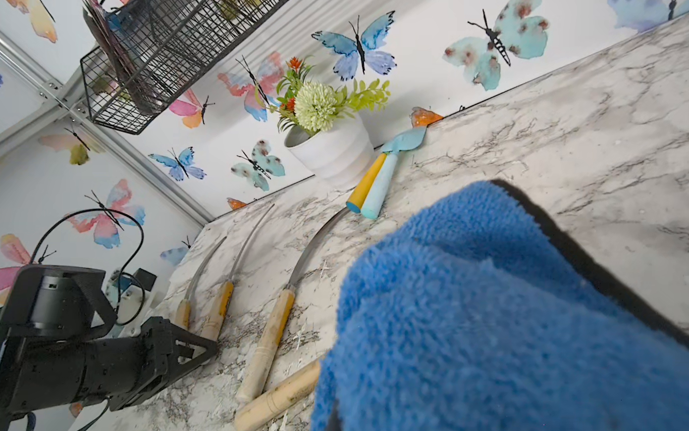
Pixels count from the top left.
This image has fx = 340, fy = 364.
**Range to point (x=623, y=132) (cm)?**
Its depth is about 30.6 centimeters.

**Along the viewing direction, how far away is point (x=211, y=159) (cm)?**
The camera is 80.4 centimeters from point (x=211, y=159).

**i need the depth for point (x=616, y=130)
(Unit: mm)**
It's roughly 313 millimeters from the lens.

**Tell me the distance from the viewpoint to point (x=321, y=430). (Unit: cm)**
That's 7.2 centimeters.

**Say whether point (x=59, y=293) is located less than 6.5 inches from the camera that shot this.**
no

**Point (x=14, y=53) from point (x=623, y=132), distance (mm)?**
It's about 1026 millimeters.

